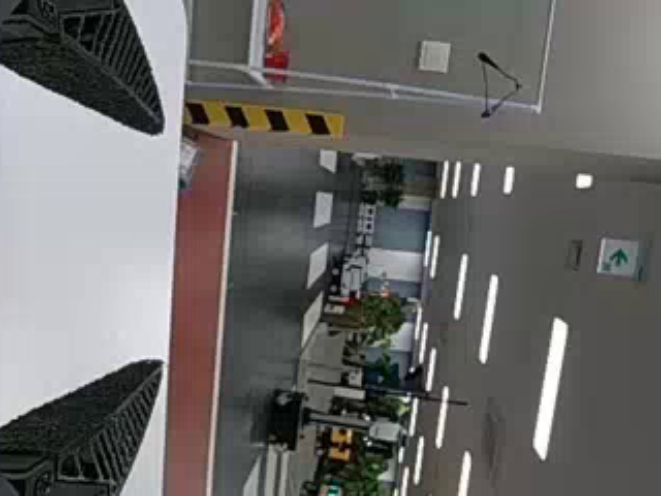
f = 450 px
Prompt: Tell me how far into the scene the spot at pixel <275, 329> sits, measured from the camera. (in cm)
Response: 488.7 centimetres

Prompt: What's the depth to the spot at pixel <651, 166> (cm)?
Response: 196.2 centimetres

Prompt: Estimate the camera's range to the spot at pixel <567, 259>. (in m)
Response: 3.862 metres

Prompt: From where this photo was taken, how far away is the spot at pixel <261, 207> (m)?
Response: 3.834 metres

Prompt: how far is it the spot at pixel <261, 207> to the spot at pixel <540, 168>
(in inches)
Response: 87.5 inches

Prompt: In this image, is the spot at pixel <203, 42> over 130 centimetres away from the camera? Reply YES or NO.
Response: YES

